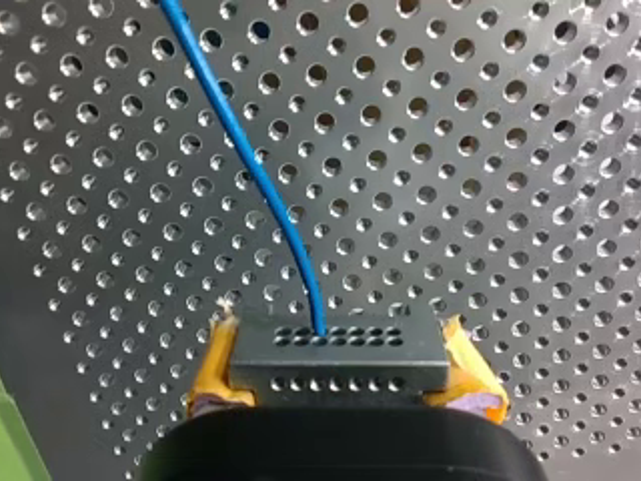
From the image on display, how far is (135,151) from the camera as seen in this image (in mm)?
271

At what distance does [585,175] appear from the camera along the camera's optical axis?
10.60 inches

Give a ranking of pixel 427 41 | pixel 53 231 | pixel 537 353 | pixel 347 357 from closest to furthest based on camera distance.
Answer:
pixel 347 357 < pixel 427 41 < pixel 53 231 < pixel 537 353

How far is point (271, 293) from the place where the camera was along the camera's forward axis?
0.994 ft

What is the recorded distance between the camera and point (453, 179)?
0.272 metres

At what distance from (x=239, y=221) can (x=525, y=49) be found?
14.4 cm

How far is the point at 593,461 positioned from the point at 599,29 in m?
0.239

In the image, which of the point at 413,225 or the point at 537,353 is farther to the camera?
the point at 537,353

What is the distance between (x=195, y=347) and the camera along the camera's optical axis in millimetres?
318

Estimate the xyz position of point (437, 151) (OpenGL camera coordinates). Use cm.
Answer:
(5.2, 3.9, -26.6)

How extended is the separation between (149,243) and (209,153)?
5.6 centimetres

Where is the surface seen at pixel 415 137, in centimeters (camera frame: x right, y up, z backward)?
(4.1, 4.5, -26.4)

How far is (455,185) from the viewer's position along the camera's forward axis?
27.3 centimetres

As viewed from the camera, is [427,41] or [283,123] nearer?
[427,41]

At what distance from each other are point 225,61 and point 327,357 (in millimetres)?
174

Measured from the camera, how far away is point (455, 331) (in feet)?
0.414

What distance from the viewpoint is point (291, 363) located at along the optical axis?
0.369ft

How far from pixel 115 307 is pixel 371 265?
0.132 metres

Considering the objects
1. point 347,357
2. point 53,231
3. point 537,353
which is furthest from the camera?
point 537,353

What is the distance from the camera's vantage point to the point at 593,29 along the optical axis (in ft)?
0.795

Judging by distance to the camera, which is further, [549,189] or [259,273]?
[259,273]

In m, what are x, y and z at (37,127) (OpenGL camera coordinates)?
(-0.124, 0.049, -0.268)

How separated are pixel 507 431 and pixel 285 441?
31mm
